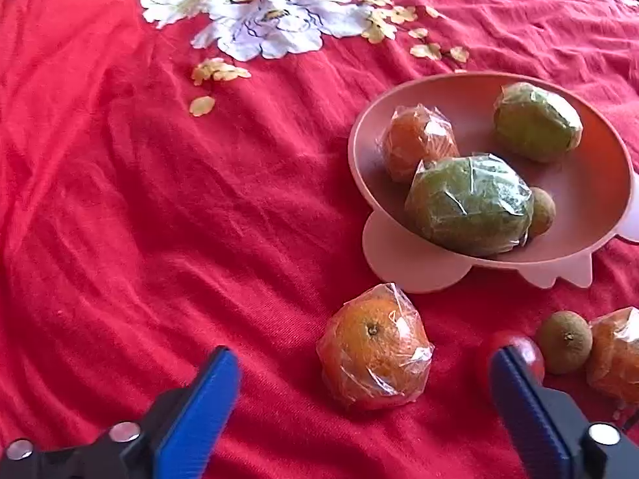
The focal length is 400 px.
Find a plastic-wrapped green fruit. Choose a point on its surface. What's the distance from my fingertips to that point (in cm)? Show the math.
Where the fingertips would meet: pixel (361, 357), depth ≈ 13.1 cm
Plastic-wrapped green fruit: pixel (468, 205), depth ≈ 15.7 cm
Ahead = object depth − fingertip depth = 15.7 − 13.1 = 2.6 cm
Right of the fingertips ≈ 4.3 cm
Down from the fingertips ≈ -5.4 cm
Total distance = √(ahead² + right² + down²) = √(2.6² + 4.3² + (-5.4)²) = 7.4 cm
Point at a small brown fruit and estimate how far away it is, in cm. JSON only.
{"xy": [562, 337], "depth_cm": 14.3}
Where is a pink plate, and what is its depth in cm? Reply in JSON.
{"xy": [602, 199], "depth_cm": 18.5}
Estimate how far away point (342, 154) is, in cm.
20.6
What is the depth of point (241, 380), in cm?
13.6
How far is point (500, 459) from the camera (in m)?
0.132
